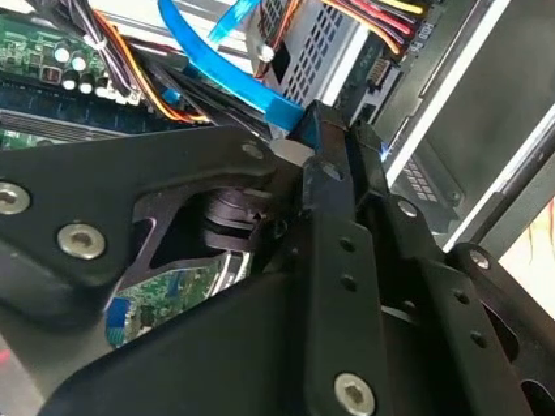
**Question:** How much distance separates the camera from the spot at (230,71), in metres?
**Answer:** 0.152 metres.

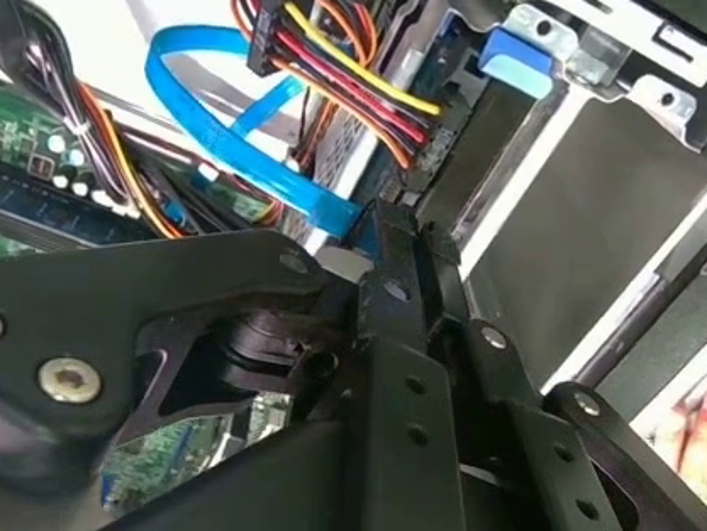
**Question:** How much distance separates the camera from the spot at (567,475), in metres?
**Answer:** 0.089 metres.

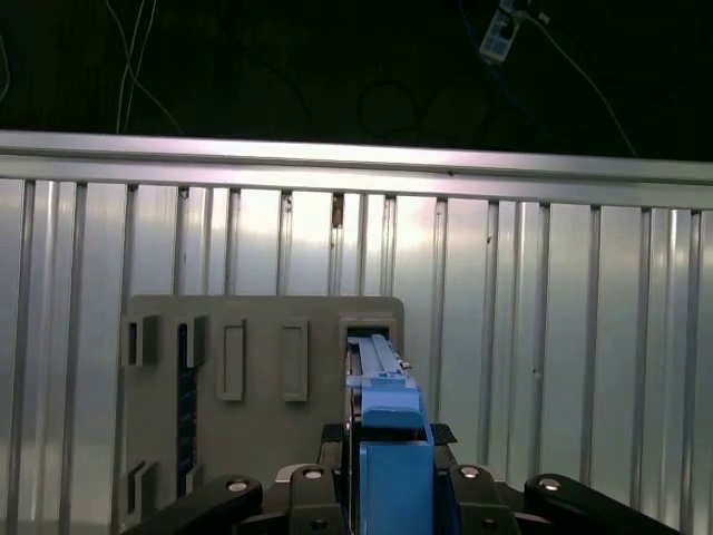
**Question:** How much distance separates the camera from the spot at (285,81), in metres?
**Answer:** 1.186 metres.

